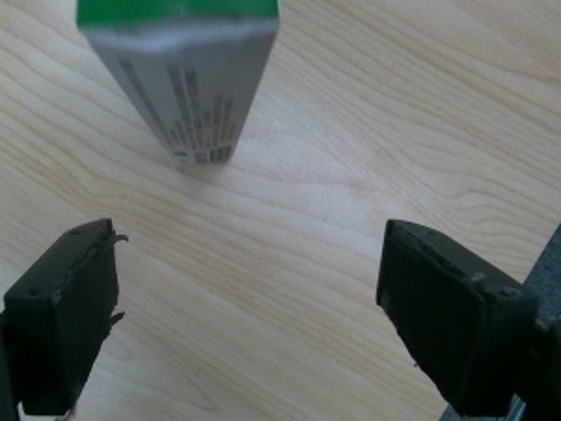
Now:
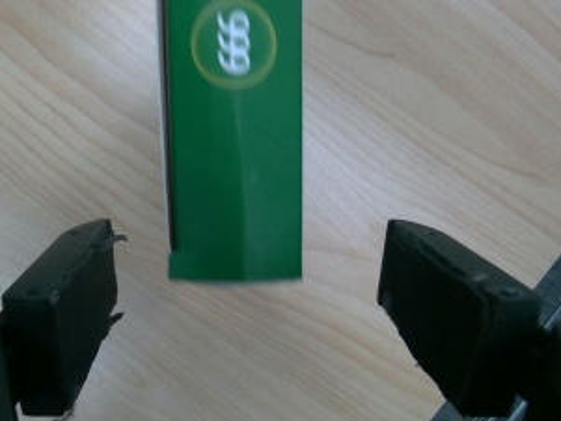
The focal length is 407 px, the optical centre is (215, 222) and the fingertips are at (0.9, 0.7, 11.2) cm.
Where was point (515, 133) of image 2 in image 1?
[525, 33]
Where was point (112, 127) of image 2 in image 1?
[72, 63]
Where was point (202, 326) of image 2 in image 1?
[192, 283]
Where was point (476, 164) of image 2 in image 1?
[485, 72]
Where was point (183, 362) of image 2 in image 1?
[173, 325]
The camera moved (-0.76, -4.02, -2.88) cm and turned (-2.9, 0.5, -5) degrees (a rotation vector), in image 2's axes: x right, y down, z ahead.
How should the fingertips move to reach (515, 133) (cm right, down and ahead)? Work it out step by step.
Match in image 1: (525, 33)
Lens distortion: small
Without the rotation = (525, 33) rotated by (2.9, -0.5, 5) degrees = (543, 37)
Parallax in y = 37 − 133 = -96 px
Pixels from centre = 37 − 222 = -185 px
Depth = (focal length × move down − pixels from centre × move ahead) ÷ parallax = (407 × (-4.02) − (-185) × (-2.88)) ÷ (-96) = (-1636.14 − 532.8) ÷ (-96) = -2168.94 ÷ (-96) = 22.6 cm
Right of the camera ≈ 16.9 cm
Down from the camera ≈ -5.1 cm
From the fingertips = (right, down, depth) − fingertips = (16.9, -5.1, 22.6) − (0.9, 0.7, 11.2) = (16.0, -5.8, 11.4) cm
Between the fingers? no
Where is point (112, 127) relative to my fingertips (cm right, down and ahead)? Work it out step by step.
Match in image 1: (72, 63)
Lens distortion: small
Without the rotation = (72, 63) rotated by (2.9, -0.5, 5) degrees = (80, 26)
Parallax in y = 26 − 127 = -101 px
Pixels from centre = 26 − 222 = -196 px
Depth = (focal length × move down − pixels from centre × move ahead) ÷ parallax = (407 × (-4.02) − (-196) × (-2.88)) ÷ (-101) = (-1636.14 − 564.48) ÷ (-101) = -2200.62 ÷ (-101) = 21.8 cm
Right of the camera = (x − centre x) × depth ÷ focal length = (112 − 215) × 21.8 ÷ 407 = -5.5 cm
Down from the camera = (y − centre y) × depth ÷ focal length = (127 − 222) × 21.8 ÷ 407 = -5.1 cm
From the fingertips = (right, down, depth) − fingertips = (-5.5, -5.1, 21.8) − (0.9, 0.7, 11.2) = (-6.4, -5.8, 10.6) cm
Between the fingers? no
